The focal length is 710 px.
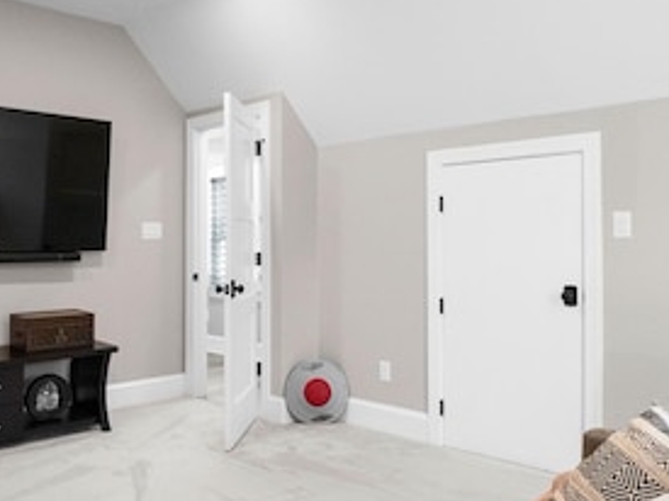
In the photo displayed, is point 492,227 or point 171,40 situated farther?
point 171,40

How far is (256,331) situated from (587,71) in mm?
2705

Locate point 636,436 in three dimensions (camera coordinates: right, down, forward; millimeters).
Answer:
(786, 488, 1987)

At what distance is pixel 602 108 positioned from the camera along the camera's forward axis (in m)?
3.80

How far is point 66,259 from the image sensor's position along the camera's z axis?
15.7 feet

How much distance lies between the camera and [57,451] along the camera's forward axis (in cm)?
413

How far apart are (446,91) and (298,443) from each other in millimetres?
2320

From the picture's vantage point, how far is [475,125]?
430 cm

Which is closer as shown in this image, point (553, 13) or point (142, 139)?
point (553, 13)

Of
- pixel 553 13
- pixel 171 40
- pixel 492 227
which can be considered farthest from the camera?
pixel 171 40

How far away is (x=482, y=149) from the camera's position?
14.0 feet

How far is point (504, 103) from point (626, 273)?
3.70 ft

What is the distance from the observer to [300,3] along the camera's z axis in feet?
13.8

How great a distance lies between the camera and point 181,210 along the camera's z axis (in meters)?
5.60

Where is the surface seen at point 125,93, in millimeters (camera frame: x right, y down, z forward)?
(-1604, -1196, 5185)

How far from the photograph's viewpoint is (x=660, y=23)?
3.32 m

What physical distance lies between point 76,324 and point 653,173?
11.4 feet

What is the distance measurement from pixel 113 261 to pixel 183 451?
1620mm

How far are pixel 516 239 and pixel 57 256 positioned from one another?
3009 mm

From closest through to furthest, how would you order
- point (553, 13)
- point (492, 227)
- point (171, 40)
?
point (553, 13)
point (492, 227)
point (171, 40)

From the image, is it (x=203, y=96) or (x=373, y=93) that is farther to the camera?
(x=203, y=96)

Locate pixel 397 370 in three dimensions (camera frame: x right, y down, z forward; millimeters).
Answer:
(387, 775, 4711)

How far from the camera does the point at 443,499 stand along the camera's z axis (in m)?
3.57
